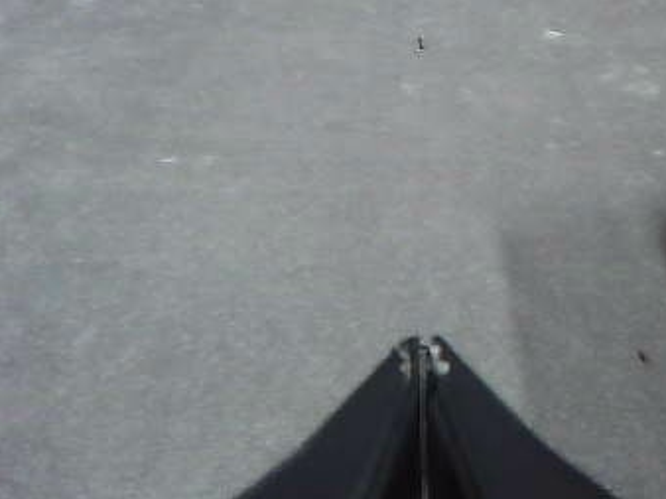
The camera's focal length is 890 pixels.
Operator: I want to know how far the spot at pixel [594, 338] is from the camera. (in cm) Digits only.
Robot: 30
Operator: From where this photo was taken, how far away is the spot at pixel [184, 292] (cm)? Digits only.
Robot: 33
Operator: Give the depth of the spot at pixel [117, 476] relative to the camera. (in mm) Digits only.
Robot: 270
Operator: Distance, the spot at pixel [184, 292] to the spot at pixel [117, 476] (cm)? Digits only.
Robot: 8
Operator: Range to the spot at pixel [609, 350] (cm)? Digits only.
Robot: 30
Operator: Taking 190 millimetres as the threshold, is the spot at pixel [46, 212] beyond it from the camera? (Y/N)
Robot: Y
